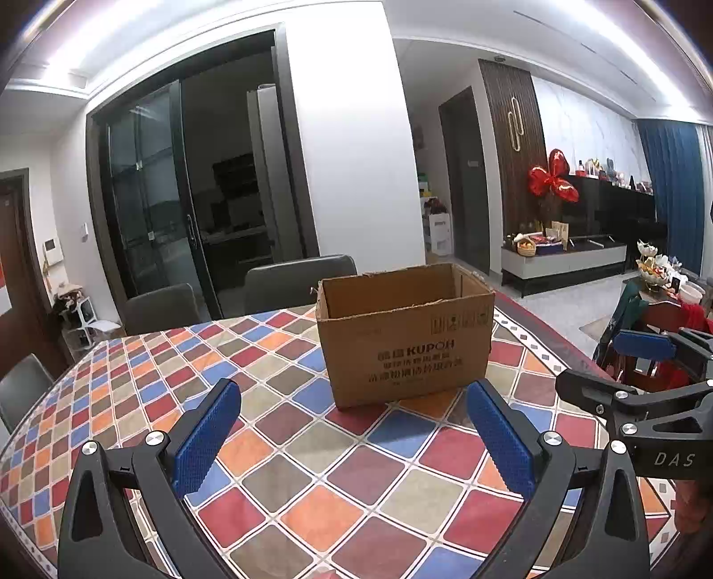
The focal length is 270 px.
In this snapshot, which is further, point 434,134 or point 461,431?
point 434,134

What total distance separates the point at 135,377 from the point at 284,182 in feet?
4.181

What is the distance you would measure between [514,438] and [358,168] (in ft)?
4.801

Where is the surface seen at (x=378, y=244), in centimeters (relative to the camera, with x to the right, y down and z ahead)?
(13.9, -32.5, 149.6)

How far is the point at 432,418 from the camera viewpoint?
33.6cm

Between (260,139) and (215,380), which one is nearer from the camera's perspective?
(215,380)

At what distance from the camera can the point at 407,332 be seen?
1.078 ft

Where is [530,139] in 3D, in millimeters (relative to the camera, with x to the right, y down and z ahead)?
(1730, -1588, 1894)

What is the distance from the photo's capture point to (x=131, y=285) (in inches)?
59.01

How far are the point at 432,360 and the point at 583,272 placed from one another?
9.530ft

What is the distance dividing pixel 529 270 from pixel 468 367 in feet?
7.185

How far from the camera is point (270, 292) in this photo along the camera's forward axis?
2.758 feet

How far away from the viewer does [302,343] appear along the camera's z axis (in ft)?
1.899

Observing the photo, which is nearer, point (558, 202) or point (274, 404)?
point (274, 404)

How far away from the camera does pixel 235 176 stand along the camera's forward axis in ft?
7.422

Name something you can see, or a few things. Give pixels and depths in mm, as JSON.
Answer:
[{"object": "open brown cardboard box", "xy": [403, 343], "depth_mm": 335}, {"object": "colourful checked cloth", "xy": [285, 436], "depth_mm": 342}]

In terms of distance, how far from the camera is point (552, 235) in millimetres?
2098

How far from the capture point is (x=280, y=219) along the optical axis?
5.179 feet
